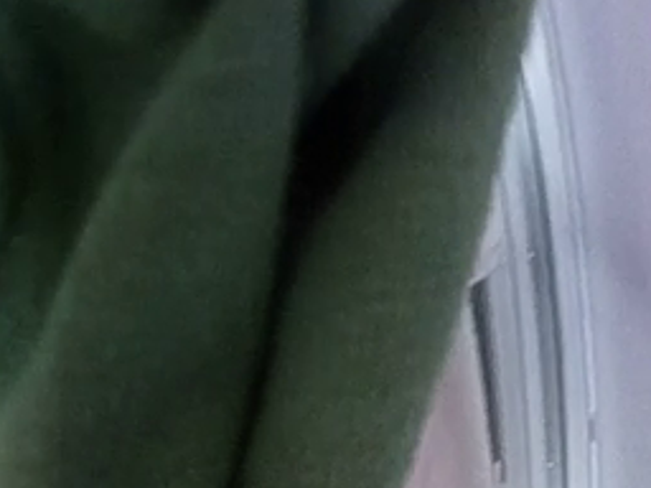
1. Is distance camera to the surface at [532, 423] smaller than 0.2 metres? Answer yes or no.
No
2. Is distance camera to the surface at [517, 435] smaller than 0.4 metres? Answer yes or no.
Yes
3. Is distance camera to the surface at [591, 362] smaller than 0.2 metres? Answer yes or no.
No
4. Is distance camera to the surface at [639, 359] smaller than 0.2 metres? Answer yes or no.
No
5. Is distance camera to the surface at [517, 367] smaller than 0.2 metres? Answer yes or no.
No
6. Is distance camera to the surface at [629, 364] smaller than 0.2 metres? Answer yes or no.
No
